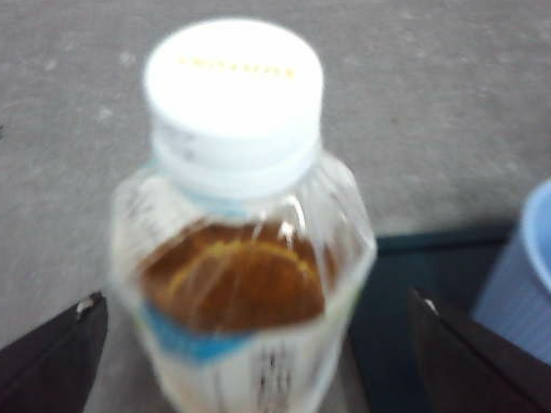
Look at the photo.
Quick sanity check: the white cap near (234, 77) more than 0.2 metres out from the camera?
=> Nope
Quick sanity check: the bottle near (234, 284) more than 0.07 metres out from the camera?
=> Yep
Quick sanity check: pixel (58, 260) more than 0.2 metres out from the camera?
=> Yep
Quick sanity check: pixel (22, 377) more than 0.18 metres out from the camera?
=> Nope
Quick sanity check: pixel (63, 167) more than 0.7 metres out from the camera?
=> Nope
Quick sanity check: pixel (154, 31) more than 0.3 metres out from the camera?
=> Yep
